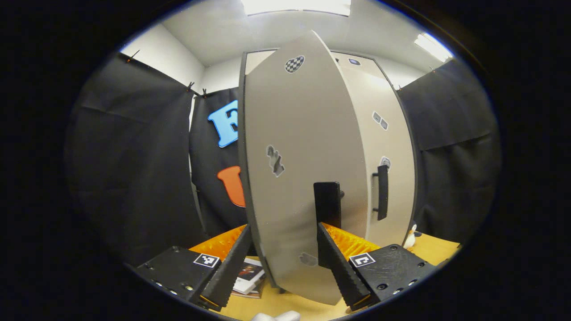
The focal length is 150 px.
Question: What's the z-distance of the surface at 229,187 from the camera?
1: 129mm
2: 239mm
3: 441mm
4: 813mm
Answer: 4

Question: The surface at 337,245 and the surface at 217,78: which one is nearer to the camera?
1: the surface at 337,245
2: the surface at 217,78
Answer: 1

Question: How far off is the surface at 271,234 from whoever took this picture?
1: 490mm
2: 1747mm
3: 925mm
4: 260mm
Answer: 4

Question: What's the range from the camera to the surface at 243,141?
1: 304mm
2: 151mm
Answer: 1

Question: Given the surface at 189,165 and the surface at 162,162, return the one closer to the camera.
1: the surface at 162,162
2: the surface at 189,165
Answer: 1

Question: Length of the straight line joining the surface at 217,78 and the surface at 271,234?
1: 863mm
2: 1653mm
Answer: 2

